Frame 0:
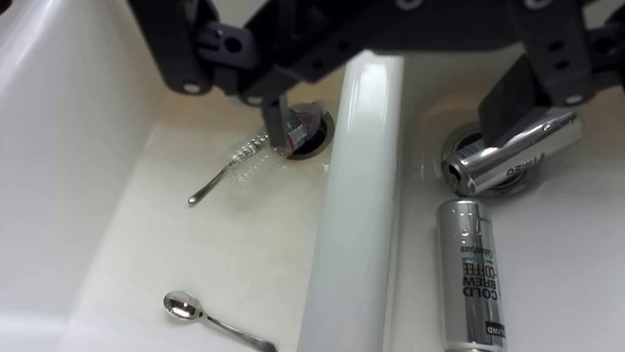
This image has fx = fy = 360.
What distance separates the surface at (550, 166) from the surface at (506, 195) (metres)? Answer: Between the surface at (550, 166) and the surface at (506, 195), the distance is 0.042 meters.
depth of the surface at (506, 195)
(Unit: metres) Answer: The surface at (506, 195) lies at roughly 0.278 meters from the camera.
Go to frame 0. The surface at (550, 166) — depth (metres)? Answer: The surface at (550, 166) is at a depth of 0.280 meters.
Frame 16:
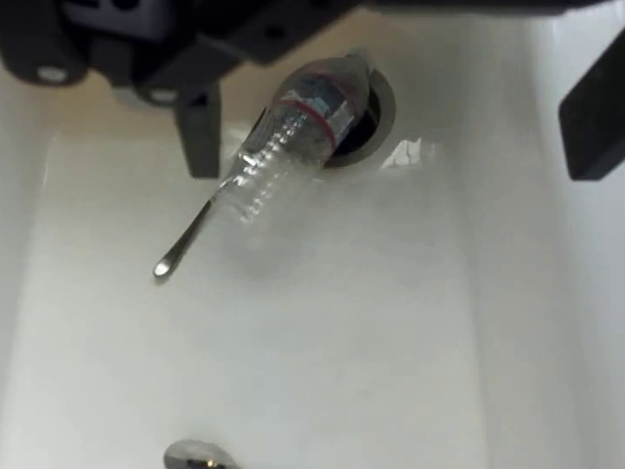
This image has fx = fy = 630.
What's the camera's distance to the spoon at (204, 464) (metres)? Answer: Seen from the camera, the spoon at (204, 464) lies at a depth of 0.275 meters.
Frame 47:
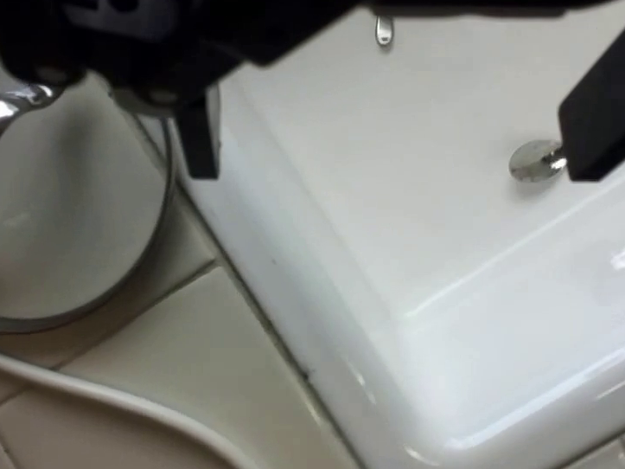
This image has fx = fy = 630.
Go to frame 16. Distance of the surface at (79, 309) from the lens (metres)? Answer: The distance between the lens and the surface at (79, 309) is 0.297 meters.
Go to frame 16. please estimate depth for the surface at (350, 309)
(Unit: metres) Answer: The distance from the camera to the surface at (350, 309) comes out to 0.293 meters.
